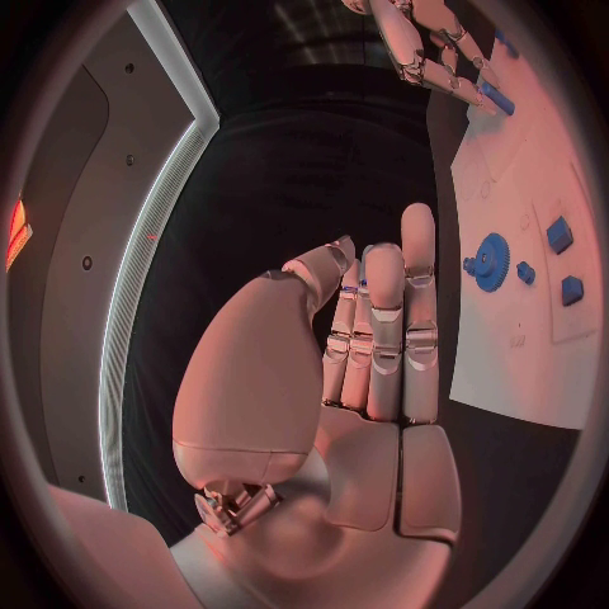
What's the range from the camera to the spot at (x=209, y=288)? The camera is 79.3 centimetres from the spot at (x=209, y=288).
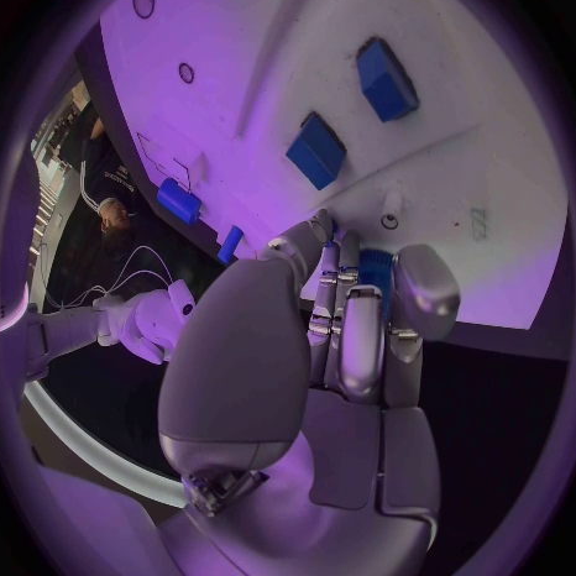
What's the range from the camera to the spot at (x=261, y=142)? The camera is 8.7 centimetres from the spot at (x=261, y=142).
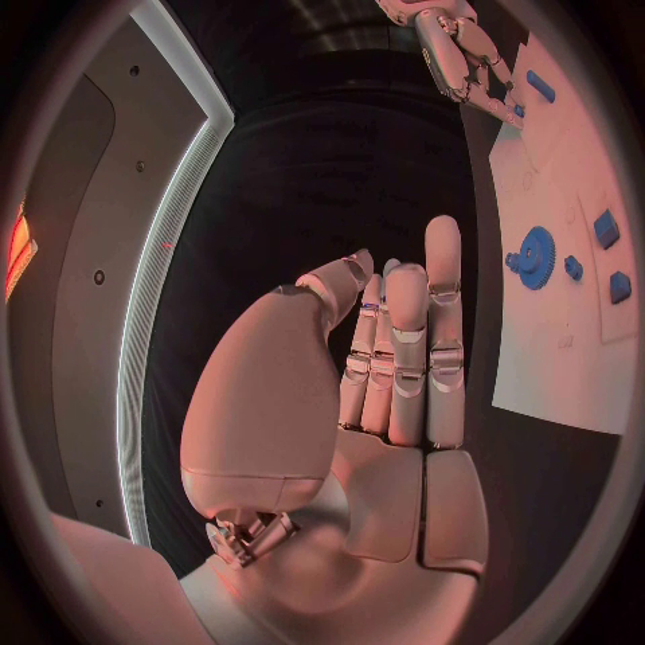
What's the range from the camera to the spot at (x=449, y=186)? The camera is 60.4 centimetres from the spot at (x=449, y=186).
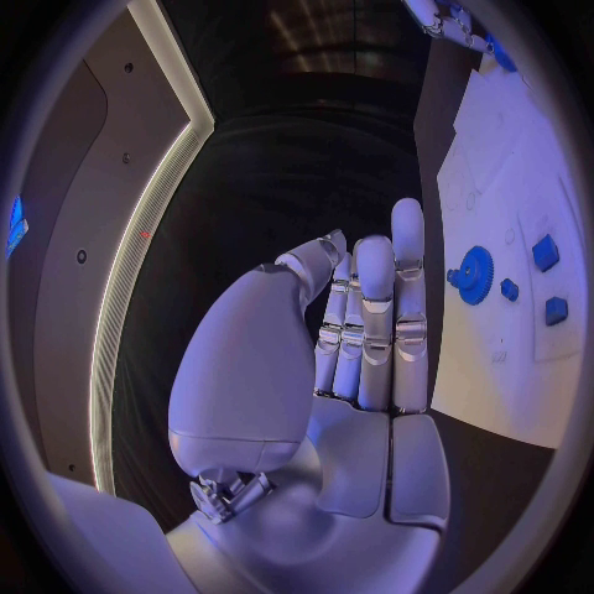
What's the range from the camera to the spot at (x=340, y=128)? The camera is 86.8 centimetres from the spot at (x=340, y=128).
